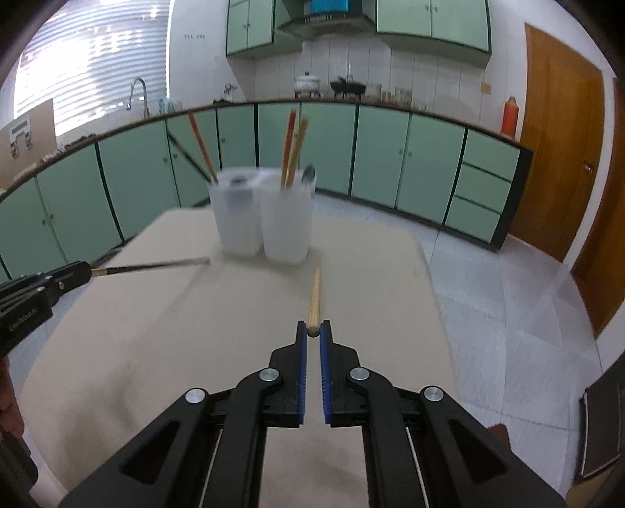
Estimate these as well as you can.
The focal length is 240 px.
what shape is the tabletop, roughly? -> rectangular with rounded corners
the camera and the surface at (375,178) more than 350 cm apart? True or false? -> False
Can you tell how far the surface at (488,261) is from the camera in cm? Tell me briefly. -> 125.2 cm.
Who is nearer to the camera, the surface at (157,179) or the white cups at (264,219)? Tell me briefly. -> That would be the white cups at (264,219).
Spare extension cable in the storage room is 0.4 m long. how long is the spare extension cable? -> The spare extension cable is 0.4 m long.
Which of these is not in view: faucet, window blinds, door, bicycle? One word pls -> Bicycle
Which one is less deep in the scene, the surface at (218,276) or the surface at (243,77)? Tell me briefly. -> The surface at (218,276) is in front.
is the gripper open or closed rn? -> nearly closed
